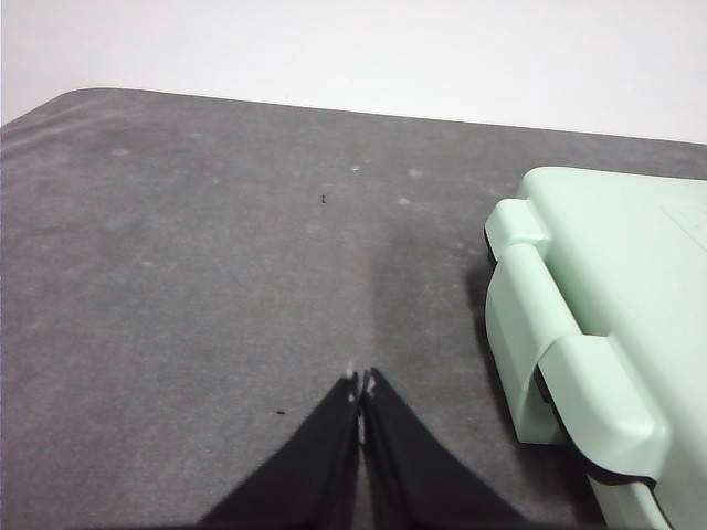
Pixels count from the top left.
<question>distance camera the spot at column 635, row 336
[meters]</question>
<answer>0.196 meters</answer>
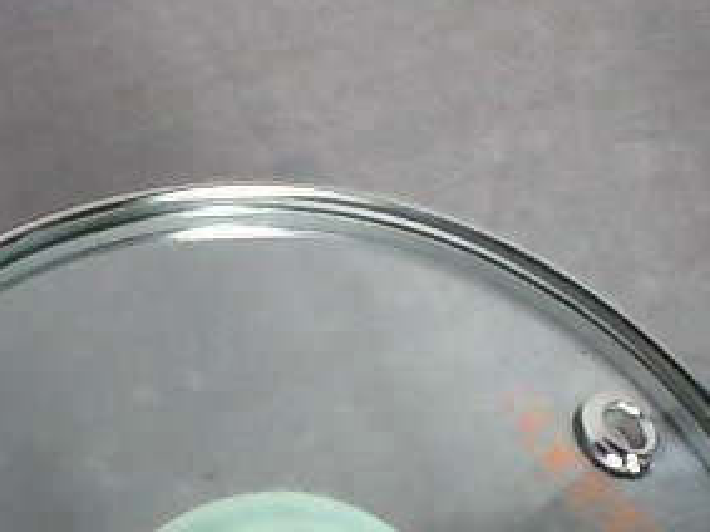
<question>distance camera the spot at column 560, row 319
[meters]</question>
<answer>0.171 meters</answer>
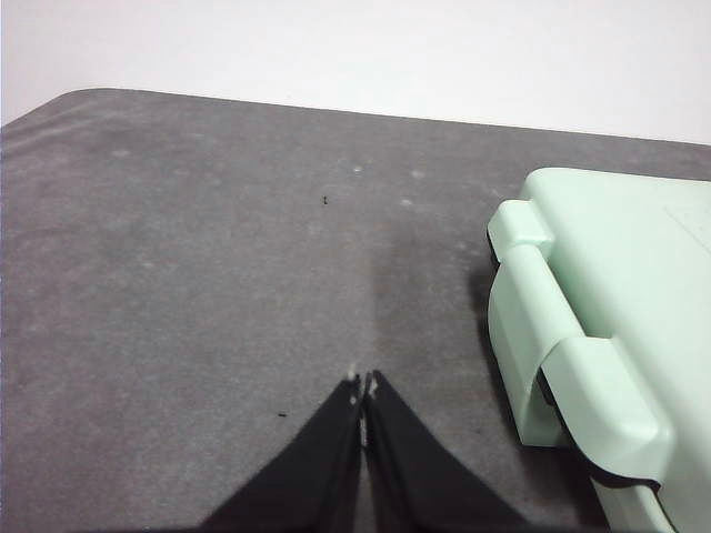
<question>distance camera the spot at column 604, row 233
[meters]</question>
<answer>0.260 meters</answer>
